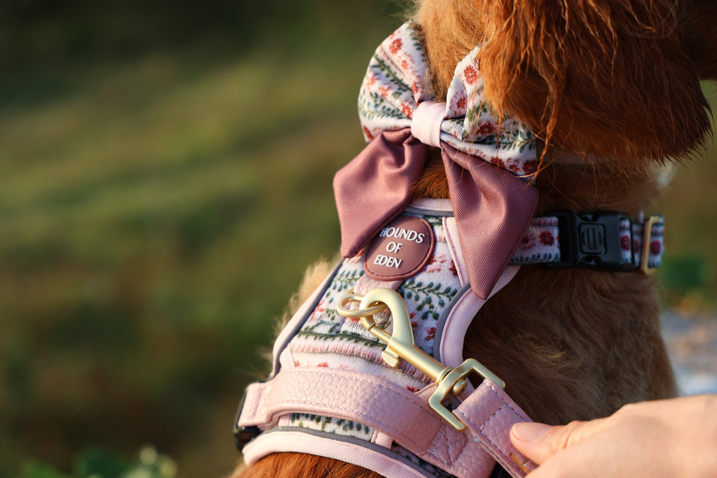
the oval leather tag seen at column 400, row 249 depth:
43.2 cm
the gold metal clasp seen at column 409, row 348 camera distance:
39.6 cm
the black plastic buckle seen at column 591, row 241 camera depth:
43.4 cm
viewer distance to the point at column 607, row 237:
43.8 cm
